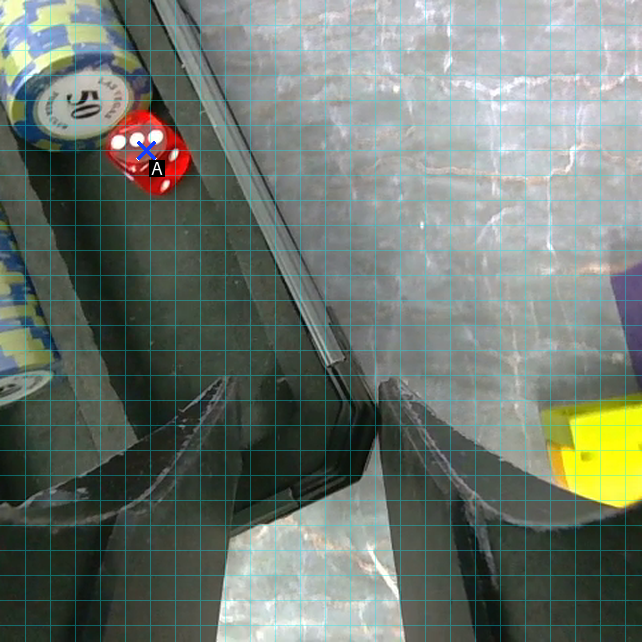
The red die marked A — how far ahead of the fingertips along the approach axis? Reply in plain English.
0.062 metres.
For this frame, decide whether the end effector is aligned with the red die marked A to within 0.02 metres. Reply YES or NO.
NO
